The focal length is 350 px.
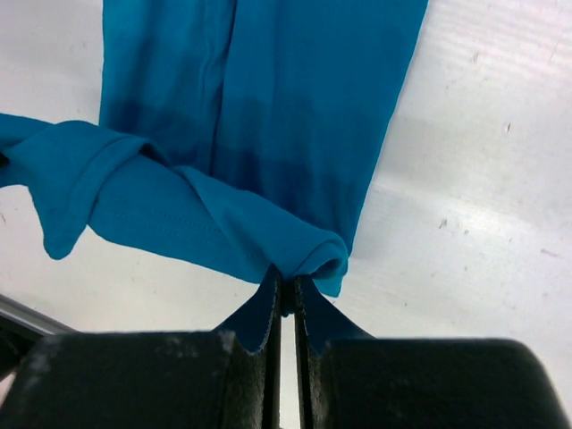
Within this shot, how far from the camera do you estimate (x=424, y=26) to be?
17.8 centimetres

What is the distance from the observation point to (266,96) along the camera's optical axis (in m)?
0.21

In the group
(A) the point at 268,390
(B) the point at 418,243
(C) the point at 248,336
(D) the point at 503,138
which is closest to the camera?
(A) the point at 268,390

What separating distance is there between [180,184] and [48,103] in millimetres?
187

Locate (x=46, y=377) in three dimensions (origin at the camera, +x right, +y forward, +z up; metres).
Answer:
(-0.022, 0.031, -0.014)

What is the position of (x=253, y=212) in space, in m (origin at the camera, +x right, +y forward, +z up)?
(-0.017, 0.148, 0.003)

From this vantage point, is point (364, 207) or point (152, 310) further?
point (152, 310)

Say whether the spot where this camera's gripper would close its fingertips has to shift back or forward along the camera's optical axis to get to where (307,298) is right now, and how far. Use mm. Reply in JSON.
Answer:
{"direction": "back", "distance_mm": 46}

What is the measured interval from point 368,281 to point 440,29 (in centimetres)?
16.1

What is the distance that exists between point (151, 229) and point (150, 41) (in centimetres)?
13.0

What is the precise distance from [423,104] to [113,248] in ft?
0.91

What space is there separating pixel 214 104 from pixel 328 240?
0.431 feet

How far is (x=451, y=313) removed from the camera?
0.24 meters

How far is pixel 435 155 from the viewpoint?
0.20 m

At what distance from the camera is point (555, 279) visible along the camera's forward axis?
0.700ft

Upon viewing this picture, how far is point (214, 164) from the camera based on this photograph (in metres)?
0.24

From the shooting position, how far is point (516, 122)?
185 millimetres

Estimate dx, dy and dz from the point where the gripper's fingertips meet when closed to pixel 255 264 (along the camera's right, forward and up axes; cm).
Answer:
(-1.5, 0.3, -0.2)

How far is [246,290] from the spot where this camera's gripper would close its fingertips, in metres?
0.15

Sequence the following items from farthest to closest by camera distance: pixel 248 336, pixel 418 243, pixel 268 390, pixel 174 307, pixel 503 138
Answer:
pixel 174 307 → pixel 418 243 → pixel 503 138 → pixel 248 336 → pixel 268 390

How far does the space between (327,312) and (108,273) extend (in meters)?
0.30

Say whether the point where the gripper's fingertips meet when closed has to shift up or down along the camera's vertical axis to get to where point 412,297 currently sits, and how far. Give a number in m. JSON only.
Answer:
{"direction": "down", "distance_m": 0.037}

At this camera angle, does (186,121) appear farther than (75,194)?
Yes

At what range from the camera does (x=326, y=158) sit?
21.5 centimetres

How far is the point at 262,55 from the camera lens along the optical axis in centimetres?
19.9

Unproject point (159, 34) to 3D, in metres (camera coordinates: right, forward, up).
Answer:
(-0.082, 0.214, 0.114)

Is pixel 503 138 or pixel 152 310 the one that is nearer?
pixel 503 138
